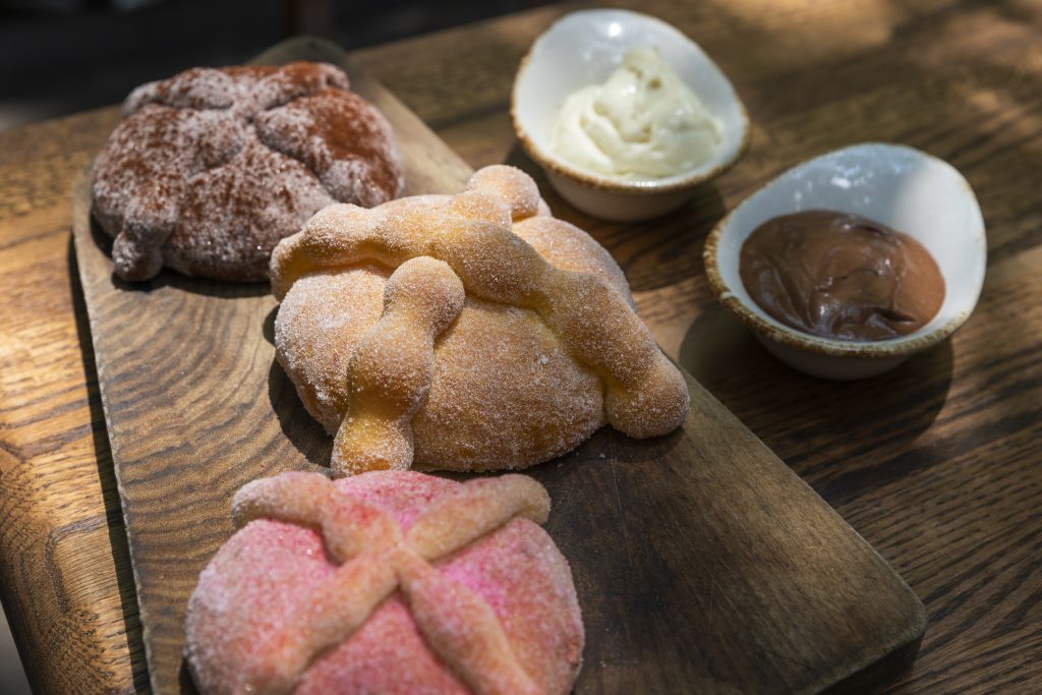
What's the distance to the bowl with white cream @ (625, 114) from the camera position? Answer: Around 46.7 cm.
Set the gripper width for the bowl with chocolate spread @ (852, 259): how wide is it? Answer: Around 8.2 cm.
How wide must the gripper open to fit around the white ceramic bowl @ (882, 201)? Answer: Around 8.5 cm.
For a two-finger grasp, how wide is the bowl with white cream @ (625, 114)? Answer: Around 7.7 cm.
